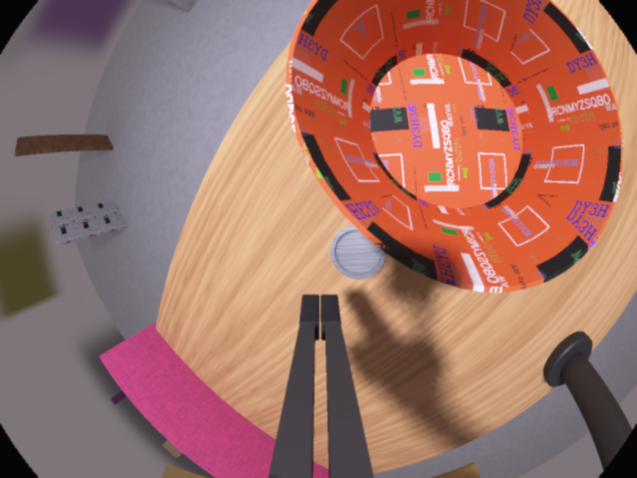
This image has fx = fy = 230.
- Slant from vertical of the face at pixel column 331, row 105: 16 deg
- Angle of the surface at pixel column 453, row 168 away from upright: 90 deg
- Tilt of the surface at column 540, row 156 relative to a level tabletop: 74 deg
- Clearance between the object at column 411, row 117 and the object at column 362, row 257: 4.3 cm
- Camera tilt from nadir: 22 deg
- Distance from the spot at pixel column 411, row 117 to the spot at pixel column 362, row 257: 14.3 cm
